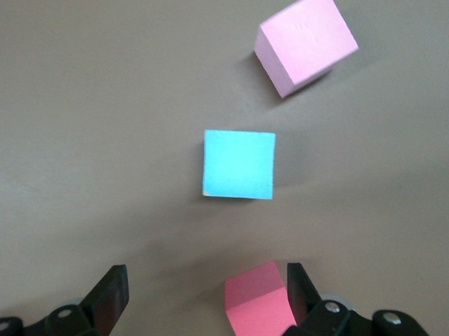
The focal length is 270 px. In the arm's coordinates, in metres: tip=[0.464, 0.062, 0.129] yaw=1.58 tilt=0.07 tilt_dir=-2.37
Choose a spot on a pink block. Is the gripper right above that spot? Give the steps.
Pink block: at (302, 41)
Spot straight below the gripper: (221, 215)
Offset right in the image ≈ 0.073 m
Offset up in the image ≈ 0.161 m
Image right, in the arm's axes = (cos(yaw), sin(yaw)) = (cos(1.58), sin(1.58)) = (-0.009, 1.000)
Image up, in the arm's axes = (-sin(yaw), cos(yaw)) = (-1.000, -0.009)
Move = offset right * image right + offset up * image up = 0.073 * (-0.009, 1.000) + 0.161 * (-1.000, -0.009) = (-0.162, 0.072) m
New position = tip + move = (0.464, 0.062) + (-0.162, 0.072) = (0.302, 0.134) m
Distance to move = sqrt((-0.162)^2 + 0.072^2) = 0.177 m
Lined up (within 0.02 m)? 0.177 >= 0.02, so no
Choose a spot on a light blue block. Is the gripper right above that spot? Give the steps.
Light blue block: at (239, 157)
Spot straight below the gripper: (221, 215)
Offset right in the image ≈ 0.020 m
Offset up in the image ≈ 0.065 m
Image right, in the arm's axes = (cos(yaw), sin(yaw)) = (cos(1.58), sin(1.58)) = (-0.009, 1.000)
Image up, in the arm's axes = (-sin(yaw), cos(yaw)) = (-1.000, -0.009)
Move = offset right * image right + offset up * image up = 0.020 * (-0.009, 1.000) + 0.065 * (-1.000, -0.009) = (-0.065, 0.019) m
New position = tip + move = (0.464, 0.062) + (-0.065, 0.019) = (0.399, 0.081) m
Distance to move = sqrt((-0.065)^2 + 0.019^2) = 0.068 m
Lined up (within 0.02 m)? 0.068 >= 0.02, so no
